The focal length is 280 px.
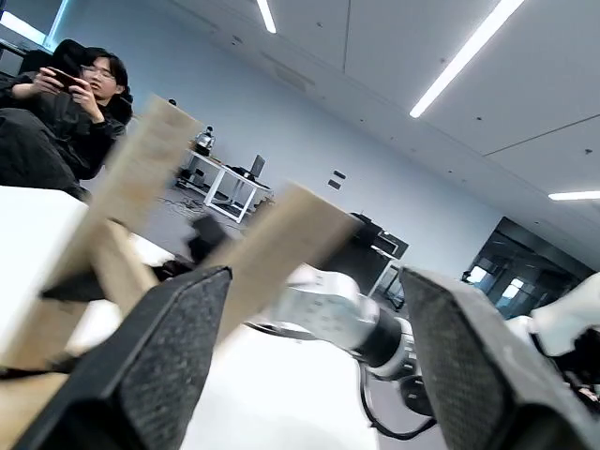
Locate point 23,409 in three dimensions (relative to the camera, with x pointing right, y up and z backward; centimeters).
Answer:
(-20.8, -11.8, -20.2)

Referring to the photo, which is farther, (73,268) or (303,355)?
(303,355)

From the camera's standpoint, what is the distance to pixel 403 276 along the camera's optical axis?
94mm

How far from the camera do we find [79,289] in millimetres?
218

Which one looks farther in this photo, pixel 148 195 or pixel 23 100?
pixel 23 100

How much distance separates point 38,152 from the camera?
2.967 ft

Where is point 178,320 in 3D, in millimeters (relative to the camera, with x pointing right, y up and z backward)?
(-30, -17, -66)

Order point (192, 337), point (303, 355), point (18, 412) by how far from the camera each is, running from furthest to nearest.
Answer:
1. point (303, 355)
2. point (18, 412)
3. point (192, 337)

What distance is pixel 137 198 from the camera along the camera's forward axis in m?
0.211

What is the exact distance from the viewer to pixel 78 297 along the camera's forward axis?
221 millimetres

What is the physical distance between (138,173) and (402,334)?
288 mm

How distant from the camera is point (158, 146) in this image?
0.202 m

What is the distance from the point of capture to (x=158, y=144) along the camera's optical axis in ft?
0.662

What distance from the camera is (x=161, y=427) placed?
2.38 inches

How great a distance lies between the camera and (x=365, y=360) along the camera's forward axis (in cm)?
31.2

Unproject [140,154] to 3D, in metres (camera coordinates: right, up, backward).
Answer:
(-0.118, 0.065, -0.198)

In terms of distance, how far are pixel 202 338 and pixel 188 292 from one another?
0.016m

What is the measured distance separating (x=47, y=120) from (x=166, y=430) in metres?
1.482

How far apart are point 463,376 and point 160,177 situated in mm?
225

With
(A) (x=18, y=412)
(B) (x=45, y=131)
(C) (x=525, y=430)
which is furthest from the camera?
(B) (x=45, y=131)

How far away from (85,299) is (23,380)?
0.082m
